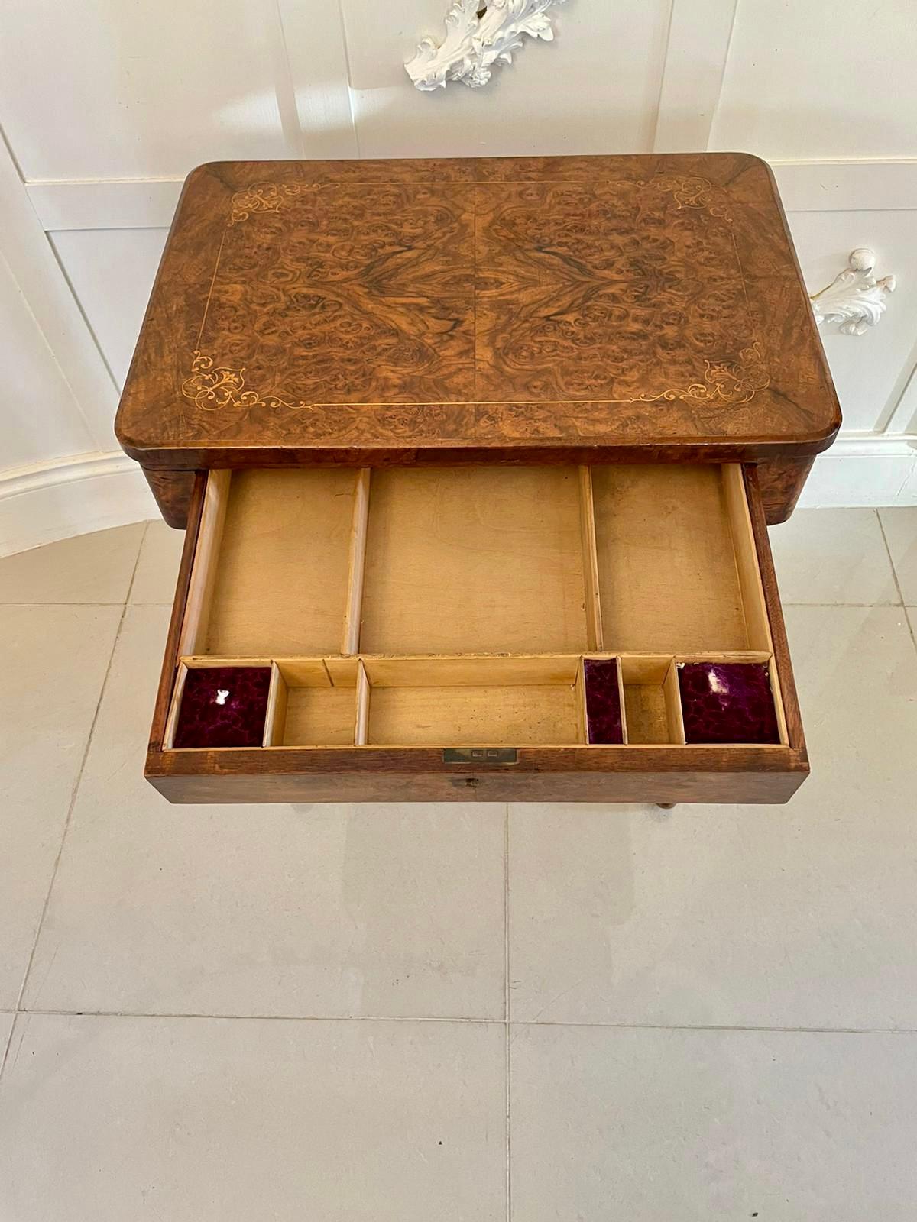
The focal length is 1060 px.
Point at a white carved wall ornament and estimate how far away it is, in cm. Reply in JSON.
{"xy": [855, 295], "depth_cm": 112.7}
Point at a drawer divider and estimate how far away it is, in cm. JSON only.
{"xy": [356, 562], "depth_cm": 88.0}
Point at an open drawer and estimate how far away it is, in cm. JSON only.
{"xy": [478, 641], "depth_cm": 88.8}
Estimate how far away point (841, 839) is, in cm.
114.9
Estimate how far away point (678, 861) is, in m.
1.143
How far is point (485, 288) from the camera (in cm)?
87.9
